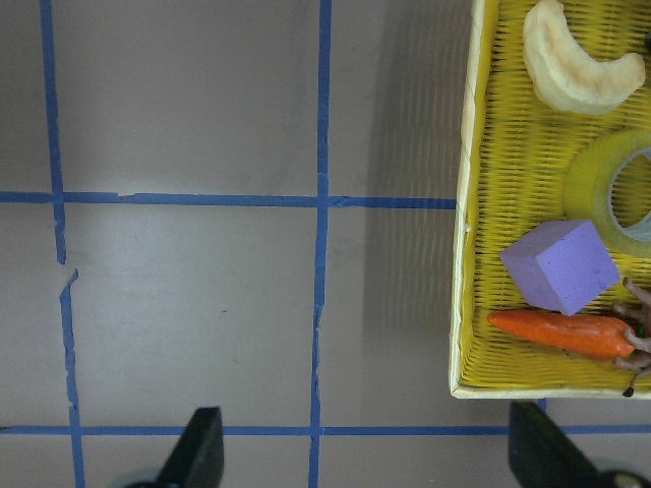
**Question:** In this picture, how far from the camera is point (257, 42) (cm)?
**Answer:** Maybe 41.7 cm.

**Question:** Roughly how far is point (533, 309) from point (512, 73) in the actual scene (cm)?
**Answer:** Around 22.5 cm, point to point.

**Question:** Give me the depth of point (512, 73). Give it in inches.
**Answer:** Close to 16.7 in.

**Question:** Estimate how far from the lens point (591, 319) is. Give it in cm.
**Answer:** Looks like 44.6 cm.

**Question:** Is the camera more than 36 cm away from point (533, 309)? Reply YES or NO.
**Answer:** YES

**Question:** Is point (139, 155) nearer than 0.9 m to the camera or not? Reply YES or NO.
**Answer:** YES

